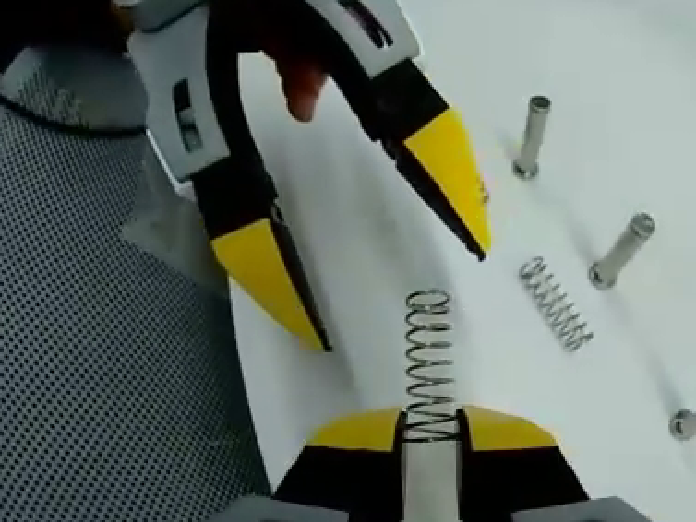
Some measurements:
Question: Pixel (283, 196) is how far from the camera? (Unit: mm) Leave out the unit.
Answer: 256

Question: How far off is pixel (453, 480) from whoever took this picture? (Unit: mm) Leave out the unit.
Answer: 157

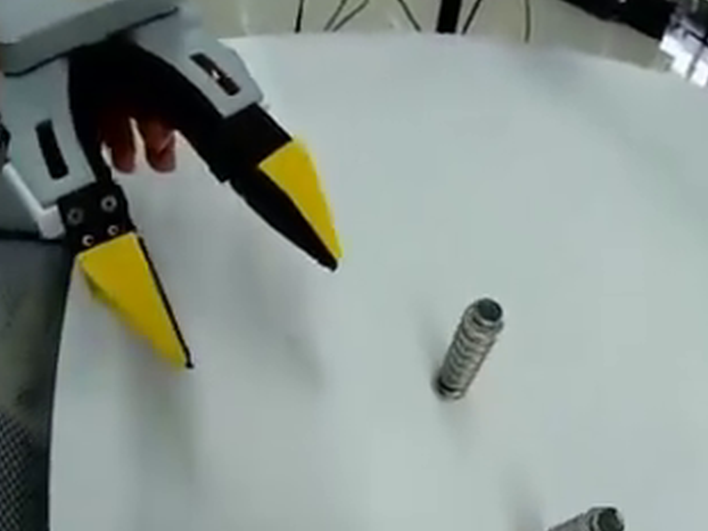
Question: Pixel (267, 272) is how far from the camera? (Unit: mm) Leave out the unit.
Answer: 256

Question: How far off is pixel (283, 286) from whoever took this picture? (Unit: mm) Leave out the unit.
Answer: 250

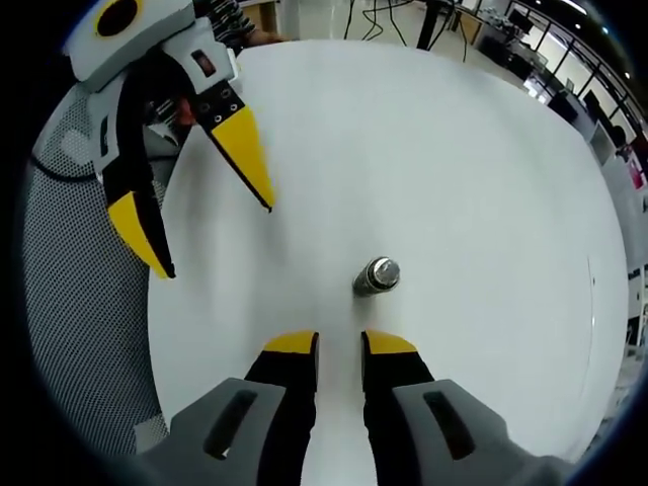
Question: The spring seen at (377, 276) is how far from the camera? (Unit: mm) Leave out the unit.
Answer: 89

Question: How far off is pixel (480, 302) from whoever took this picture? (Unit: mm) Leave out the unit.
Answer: 136

